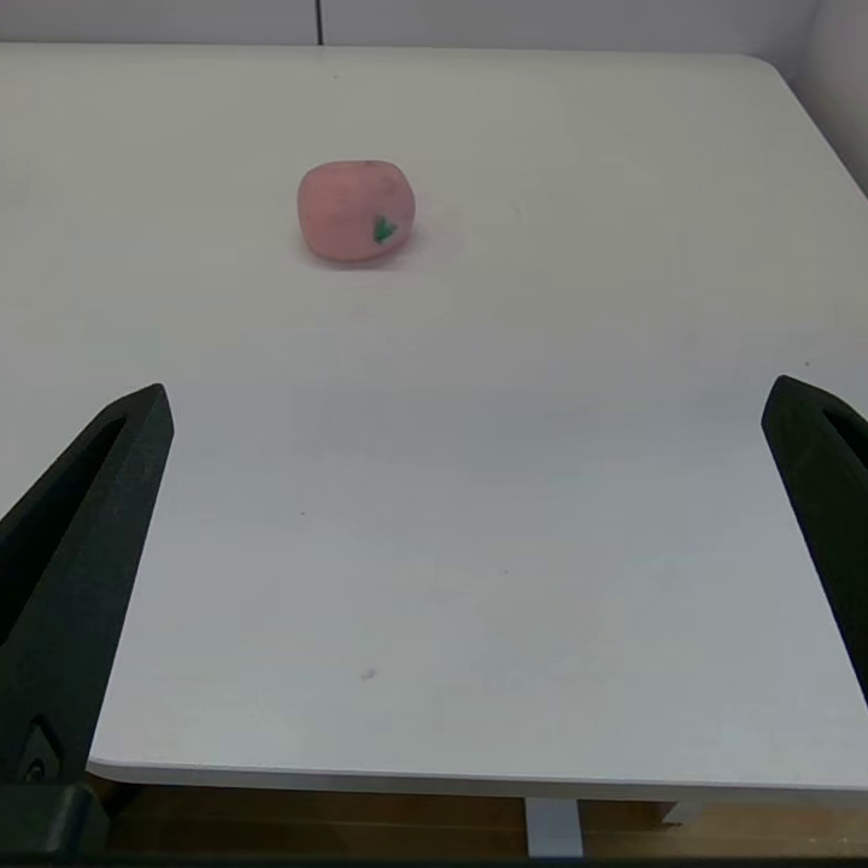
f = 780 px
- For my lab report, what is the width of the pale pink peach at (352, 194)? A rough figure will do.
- That'd be about 6cm.
